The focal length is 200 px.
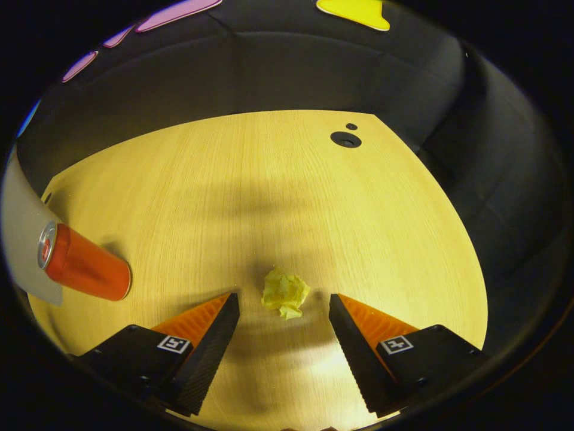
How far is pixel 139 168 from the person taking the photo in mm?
271

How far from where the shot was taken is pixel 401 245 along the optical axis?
19.6 centimetres

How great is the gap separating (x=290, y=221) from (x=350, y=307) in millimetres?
124

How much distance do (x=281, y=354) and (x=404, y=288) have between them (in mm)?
148

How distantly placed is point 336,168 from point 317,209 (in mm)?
92

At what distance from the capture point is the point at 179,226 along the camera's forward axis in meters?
0.20

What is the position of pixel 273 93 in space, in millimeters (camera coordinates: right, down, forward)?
(-25, -301, 333)

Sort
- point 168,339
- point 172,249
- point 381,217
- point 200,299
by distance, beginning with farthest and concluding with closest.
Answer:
point 381,217
point 172,249
point 200,299
point 168,339

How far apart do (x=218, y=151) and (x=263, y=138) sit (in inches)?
3.25

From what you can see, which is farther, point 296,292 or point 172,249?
point 172,249

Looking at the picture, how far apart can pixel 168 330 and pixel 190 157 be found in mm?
294

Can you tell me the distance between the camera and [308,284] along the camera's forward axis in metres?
0.17

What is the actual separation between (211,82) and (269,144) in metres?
0.21

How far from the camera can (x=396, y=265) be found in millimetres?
182

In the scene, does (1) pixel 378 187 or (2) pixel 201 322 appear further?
(1) pixel 378 187

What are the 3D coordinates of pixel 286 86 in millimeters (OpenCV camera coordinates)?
(4, -313, 320)

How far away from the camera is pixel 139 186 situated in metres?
0.24

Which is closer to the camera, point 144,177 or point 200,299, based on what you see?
point 200,299

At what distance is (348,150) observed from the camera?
11.71 inches

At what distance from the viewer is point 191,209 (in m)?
0.22

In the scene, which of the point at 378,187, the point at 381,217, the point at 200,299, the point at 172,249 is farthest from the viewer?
the point at 378,187

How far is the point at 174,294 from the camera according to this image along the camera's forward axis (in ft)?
0.52

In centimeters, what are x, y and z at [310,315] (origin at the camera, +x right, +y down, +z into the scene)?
(2.2, 10.4, 15.3)
